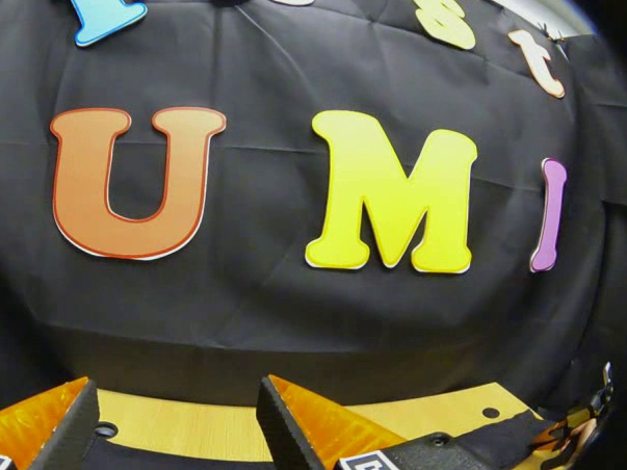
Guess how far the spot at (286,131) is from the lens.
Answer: About 50.1 centimetres
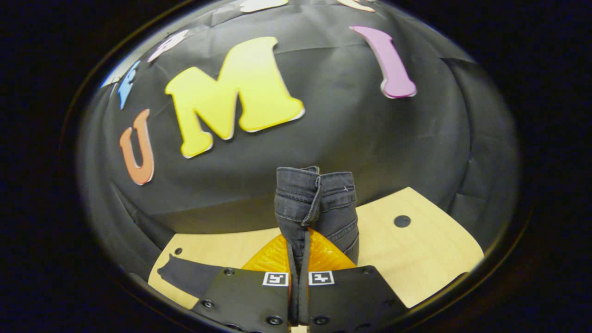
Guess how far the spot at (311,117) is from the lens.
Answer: About 47.5 centimetres
